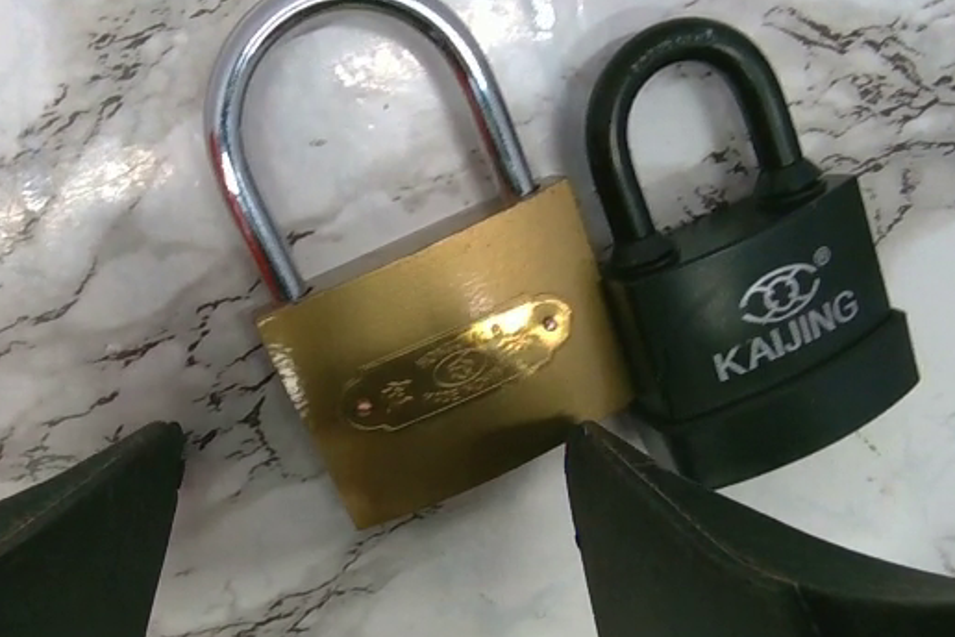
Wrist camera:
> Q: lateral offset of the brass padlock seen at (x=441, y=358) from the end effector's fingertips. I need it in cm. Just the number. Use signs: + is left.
-1.4
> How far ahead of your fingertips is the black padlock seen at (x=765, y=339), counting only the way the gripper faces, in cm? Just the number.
0.9
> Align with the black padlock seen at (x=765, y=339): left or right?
right
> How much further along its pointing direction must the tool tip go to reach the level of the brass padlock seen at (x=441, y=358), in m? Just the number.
0.006
